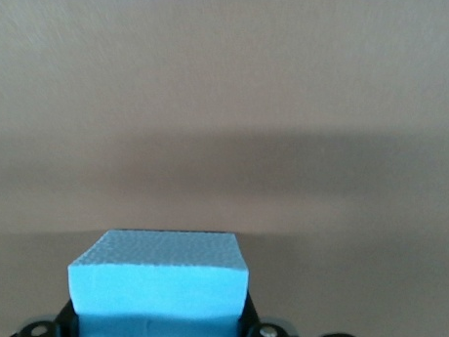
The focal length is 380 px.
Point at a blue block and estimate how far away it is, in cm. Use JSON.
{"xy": [157, 297], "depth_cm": 13.3}
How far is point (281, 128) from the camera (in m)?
0.171
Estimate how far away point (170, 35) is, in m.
0.163
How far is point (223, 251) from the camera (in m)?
0.153
